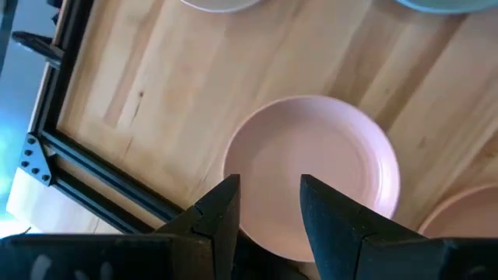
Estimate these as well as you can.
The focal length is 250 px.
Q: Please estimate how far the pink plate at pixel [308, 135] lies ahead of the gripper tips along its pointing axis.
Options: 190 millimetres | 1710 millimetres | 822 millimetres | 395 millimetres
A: 190 millimetres
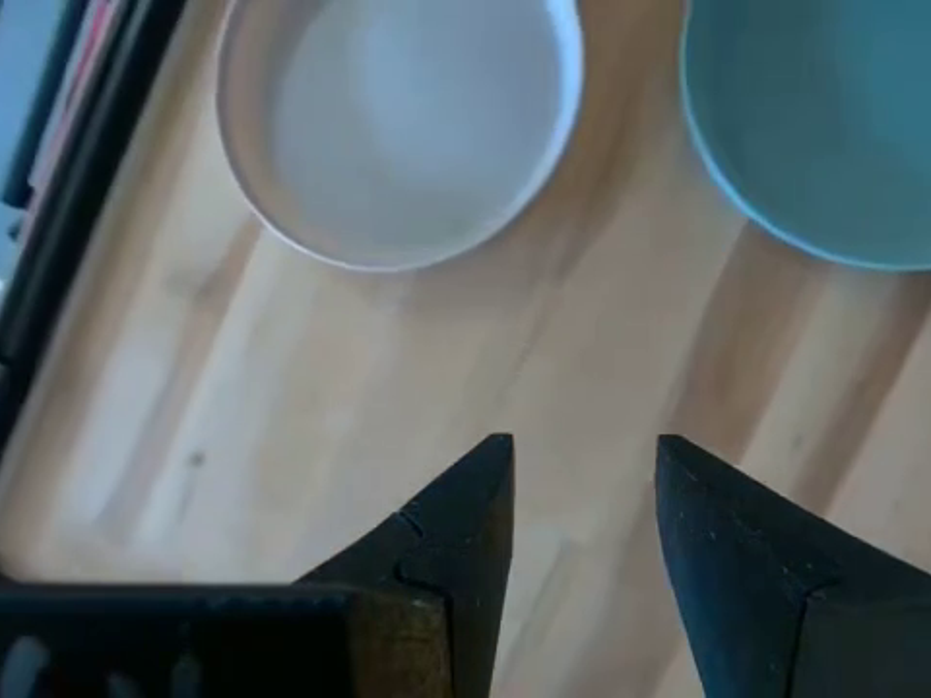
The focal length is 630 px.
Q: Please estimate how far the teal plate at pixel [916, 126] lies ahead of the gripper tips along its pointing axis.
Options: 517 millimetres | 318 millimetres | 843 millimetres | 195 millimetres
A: 195 millimetres
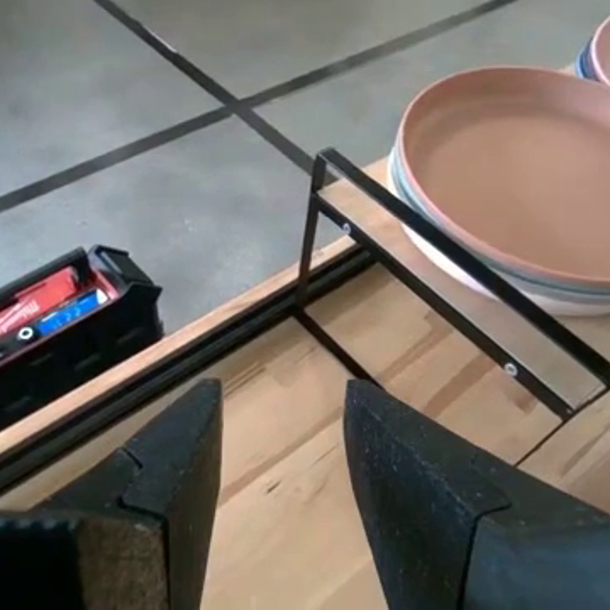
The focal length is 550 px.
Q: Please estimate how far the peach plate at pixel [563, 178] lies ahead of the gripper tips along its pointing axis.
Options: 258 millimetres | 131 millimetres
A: 258 millimetres
